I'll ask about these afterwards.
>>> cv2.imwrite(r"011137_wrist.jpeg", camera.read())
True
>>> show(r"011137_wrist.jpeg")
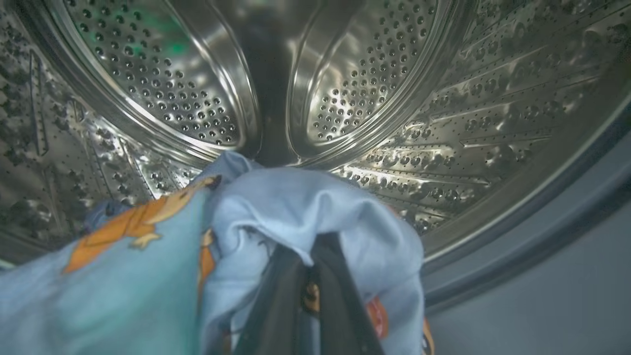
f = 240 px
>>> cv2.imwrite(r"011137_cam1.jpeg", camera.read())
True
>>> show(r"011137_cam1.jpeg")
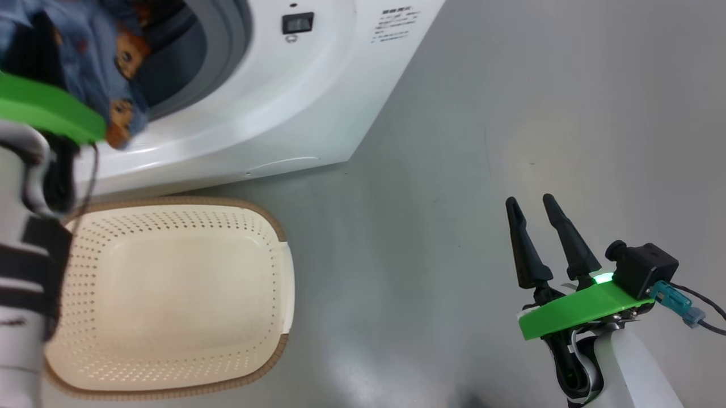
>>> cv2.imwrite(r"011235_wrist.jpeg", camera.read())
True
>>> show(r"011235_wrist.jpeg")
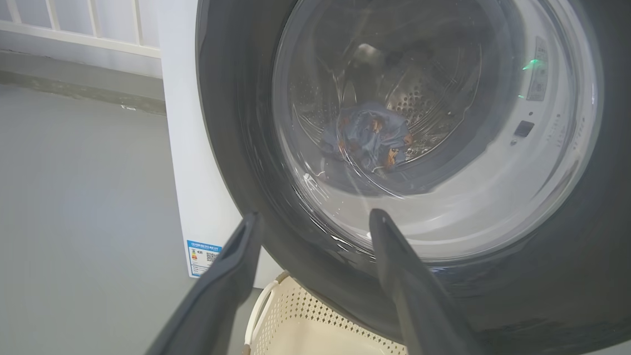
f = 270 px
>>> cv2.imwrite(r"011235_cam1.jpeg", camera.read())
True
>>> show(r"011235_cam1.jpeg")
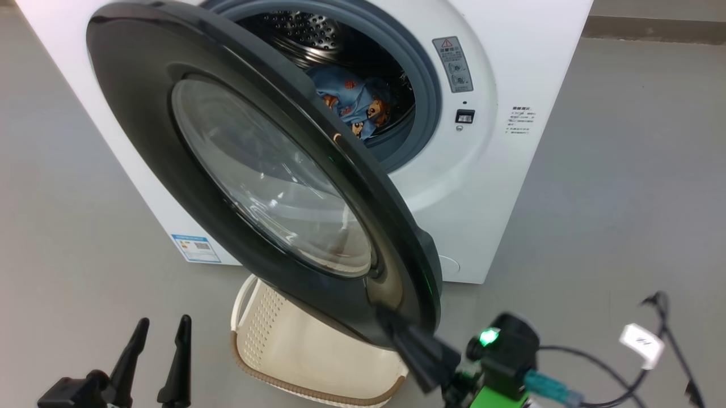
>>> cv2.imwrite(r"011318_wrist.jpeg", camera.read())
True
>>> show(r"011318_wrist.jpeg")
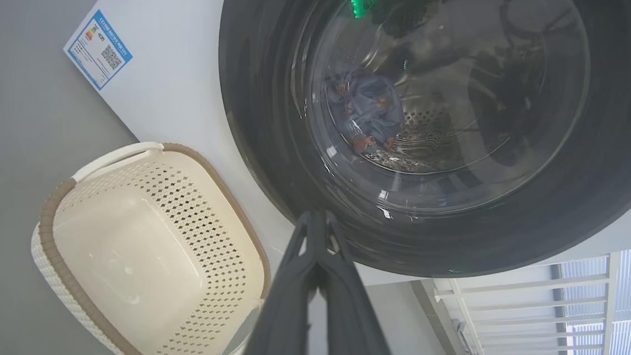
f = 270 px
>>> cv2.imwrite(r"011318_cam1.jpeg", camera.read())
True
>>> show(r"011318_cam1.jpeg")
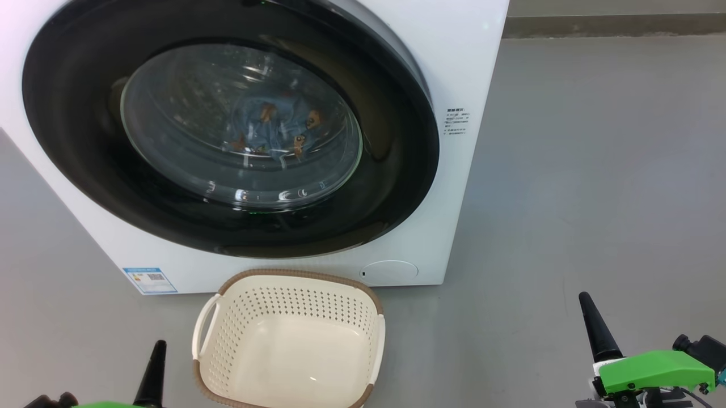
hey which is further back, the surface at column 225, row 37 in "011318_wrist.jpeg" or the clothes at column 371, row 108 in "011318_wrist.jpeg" the clothes at column 371, row 108 in "011318_wrist.jpeg"
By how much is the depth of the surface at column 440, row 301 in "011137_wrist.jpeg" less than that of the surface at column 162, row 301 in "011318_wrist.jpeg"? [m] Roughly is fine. 0.31 meters
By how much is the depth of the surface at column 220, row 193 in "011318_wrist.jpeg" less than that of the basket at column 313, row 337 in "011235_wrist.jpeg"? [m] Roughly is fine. 0.11 meters
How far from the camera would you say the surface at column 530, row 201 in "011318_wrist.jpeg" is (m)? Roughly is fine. ~0.31 meters
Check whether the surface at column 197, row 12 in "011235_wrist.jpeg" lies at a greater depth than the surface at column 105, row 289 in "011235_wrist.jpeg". no
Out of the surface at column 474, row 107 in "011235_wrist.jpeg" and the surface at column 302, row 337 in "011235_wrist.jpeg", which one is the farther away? the surface at column 302, row 337 in "011235_wrist.jpeg"
